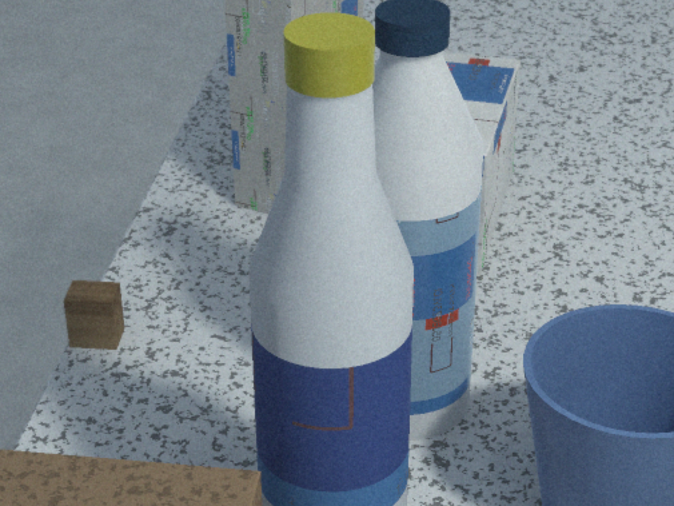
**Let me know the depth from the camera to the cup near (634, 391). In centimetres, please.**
approximately 63.5 cm

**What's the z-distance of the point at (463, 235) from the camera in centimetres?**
approximately 62.0 cm

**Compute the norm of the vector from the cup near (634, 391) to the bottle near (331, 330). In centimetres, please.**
approximately 18.0 cm

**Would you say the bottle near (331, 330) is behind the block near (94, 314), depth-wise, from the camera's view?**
no

